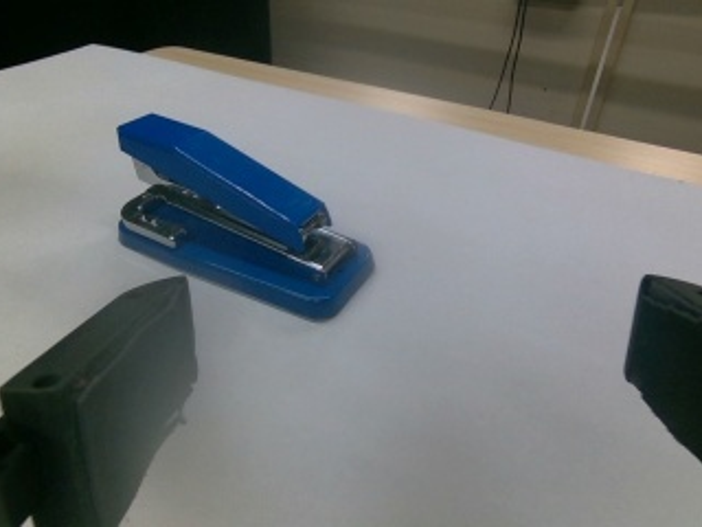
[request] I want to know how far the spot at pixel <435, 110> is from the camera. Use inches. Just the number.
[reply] 17.6
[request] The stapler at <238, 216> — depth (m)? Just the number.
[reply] 0.219
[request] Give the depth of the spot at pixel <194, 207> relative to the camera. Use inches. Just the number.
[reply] 9.3
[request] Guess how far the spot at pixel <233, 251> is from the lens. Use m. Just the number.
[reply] 0.228
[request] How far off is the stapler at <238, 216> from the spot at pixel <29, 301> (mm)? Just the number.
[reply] 104
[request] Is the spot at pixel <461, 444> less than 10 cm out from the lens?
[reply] nope
